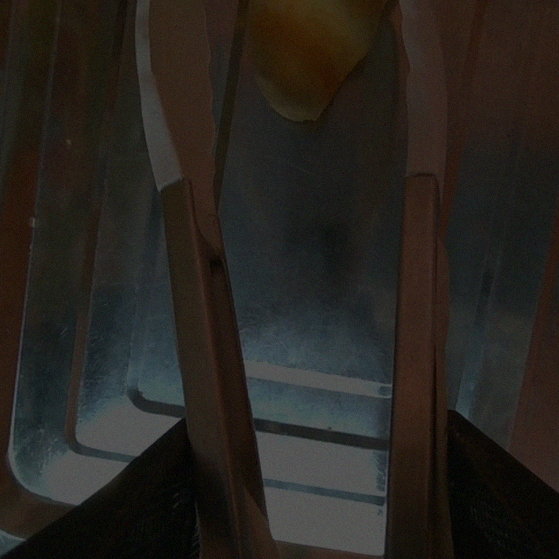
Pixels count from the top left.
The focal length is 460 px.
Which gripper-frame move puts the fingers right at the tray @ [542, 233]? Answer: Head 0.085 metres to the right, 0.012 metres up and 0.089 metres forward.
